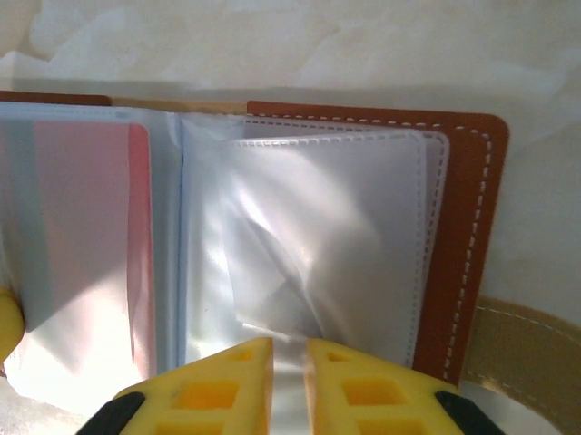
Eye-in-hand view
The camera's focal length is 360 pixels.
Depth check: which is nearer the camera, the spot at <29, 294> or the spot at <470, 190>? -> spot at <470, 190>
Could you work out the distance between the spot at <358, 147> and the spot at <29, 294> in cm? Round it. -> 11
Checking: how far is the spot at <177, 186> from my camera right now in cm? Round it. -> 9
Please determine how far apart the spot at <470, 190> and the spot at <529, 111> are. Answer in cm. Round it. -> 2
